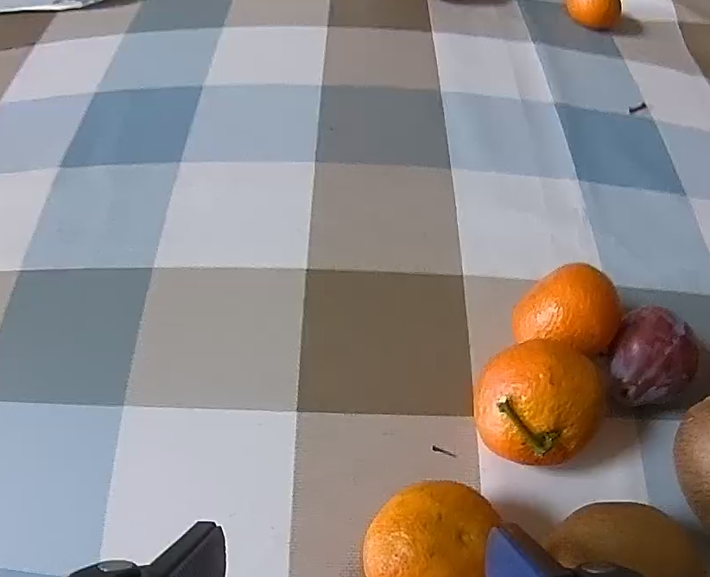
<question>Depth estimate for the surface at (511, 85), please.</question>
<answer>34.7 cm.</answer>
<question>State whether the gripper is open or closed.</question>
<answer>The gripper is open.</answer>
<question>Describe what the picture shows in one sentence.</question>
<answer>Several orange citrus fruits, a purple plum and brown kiwis lie on a checked tablecloth, with the tips of a gripper visible at the bottom.</answer>
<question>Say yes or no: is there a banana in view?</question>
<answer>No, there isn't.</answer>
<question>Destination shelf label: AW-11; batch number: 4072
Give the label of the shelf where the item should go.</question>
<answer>AW-11</answer>
